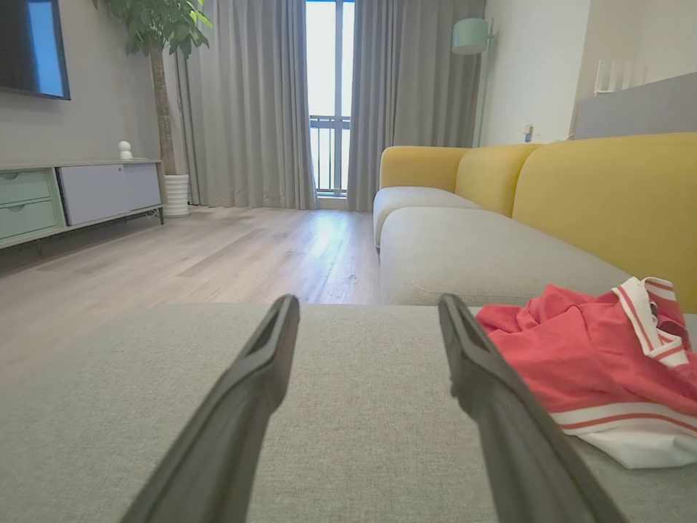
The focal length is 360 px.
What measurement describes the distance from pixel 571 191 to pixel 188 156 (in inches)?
145.82

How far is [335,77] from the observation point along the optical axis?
146.19 inches

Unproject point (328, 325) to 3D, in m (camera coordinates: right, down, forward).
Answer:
(-0.025, 0.080, 0.444)

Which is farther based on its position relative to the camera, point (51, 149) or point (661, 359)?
point (51, 149)

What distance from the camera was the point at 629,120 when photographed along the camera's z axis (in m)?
1.326

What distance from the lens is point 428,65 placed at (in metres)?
3.456

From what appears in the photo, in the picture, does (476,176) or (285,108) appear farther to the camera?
(285,108)

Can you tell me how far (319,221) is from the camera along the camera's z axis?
322.0cm

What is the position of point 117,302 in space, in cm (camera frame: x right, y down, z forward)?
(-92.9, 16.6, 144.9)

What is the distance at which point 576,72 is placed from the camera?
169.6cm

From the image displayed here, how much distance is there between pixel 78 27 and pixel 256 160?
171.3cm

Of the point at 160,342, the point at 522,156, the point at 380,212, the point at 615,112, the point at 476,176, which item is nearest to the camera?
the point at 160,342

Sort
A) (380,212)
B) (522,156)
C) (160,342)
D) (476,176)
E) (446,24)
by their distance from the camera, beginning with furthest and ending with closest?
(446,24) > (476,176) > (380,212) > (522,156) > (160,342)

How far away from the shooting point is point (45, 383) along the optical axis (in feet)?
1.124

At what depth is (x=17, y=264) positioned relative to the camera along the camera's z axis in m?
1.867

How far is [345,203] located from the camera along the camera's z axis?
391.8 centimetres

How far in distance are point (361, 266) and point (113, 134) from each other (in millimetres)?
2308

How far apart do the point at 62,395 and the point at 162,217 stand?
296.7 cm

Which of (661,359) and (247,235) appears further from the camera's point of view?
(247,235)

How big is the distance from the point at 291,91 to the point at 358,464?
3907mm

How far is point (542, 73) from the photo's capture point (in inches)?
81.94

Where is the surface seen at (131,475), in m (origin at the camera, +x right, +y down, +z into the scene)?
(-0.147, 0.145, 0.235)

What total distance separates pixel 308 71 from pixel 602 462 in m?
4.043
